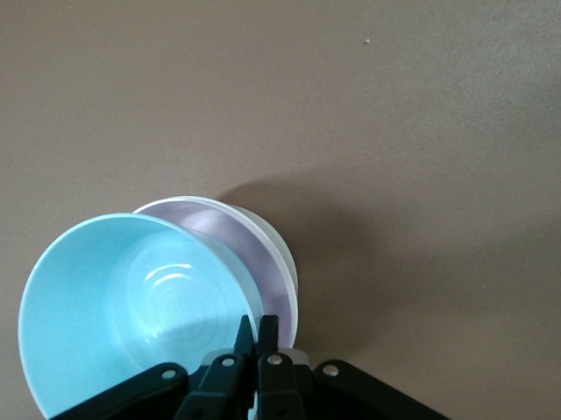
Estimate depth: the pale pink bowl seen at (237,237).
The range from the camera to the pale pink bowl seen at (237,237) is 19.7 centimeters.
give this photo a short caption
pastel bowls beneath a black gripper
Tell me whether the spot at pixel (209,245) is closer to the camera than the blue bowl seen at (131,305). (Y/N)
Y
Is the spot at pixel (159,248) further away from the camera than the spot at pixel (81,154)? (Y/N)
N
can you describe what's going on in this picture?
a light blue bowl or cup sits against a pale lavender one on a plain brownish surface, and both look empty. black gripper fingers reach in from the bottom edge, partly covering them. a soft shadow falls to the right.
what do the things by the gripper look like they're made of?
they look like they're made of smooth plastic.
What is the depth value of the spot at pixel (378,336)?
In camera coordinates, the spot at pixel (378,336) has a depth of 20.6 centimeters.
